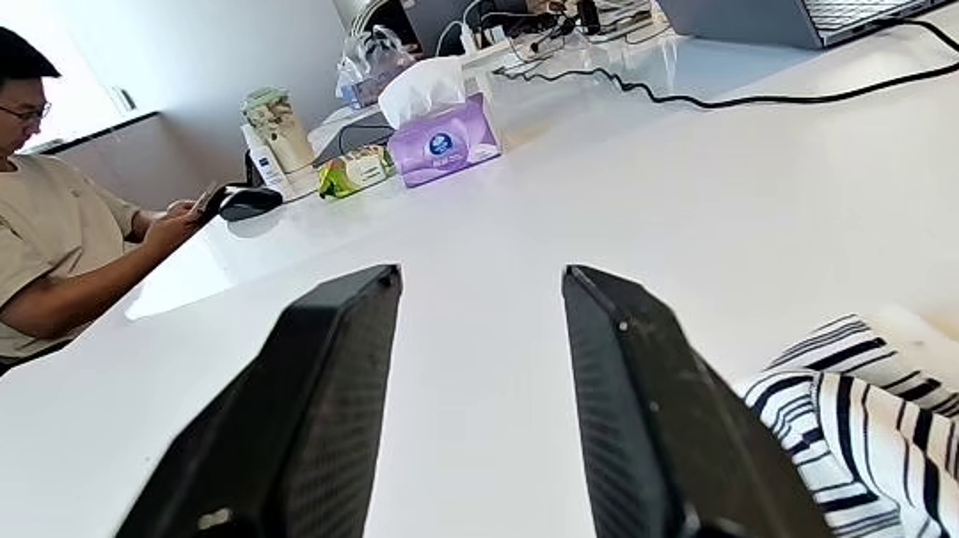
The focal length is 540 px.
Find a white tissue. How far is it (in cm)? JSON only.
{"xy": [432, 86], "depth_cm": 61.6}
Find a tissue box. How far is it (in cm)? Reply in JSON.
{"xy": [444, 142], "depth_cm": 59.9}
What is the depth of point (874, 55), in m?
0.453
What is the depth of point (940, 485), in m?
0.129
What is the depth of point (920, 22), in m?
0.451
